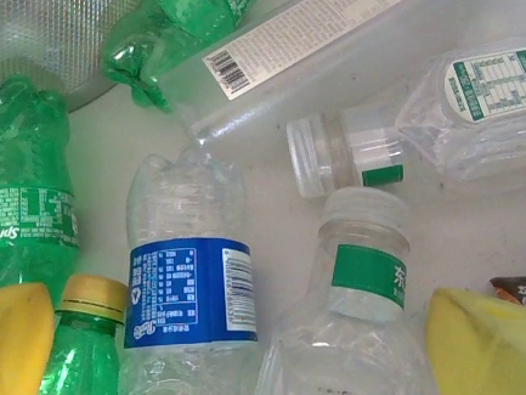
Operator: Which border of the frame, right or left, lies furthest from the yellow-capped green bottle at (84, 359)?
Robot: Right.
Operator: Cutting away the image from the bottom up, is the yellow-capped green bottle at (84, 359) gone before the blue-label bottle at (187, 298)?
Robot: Yes.
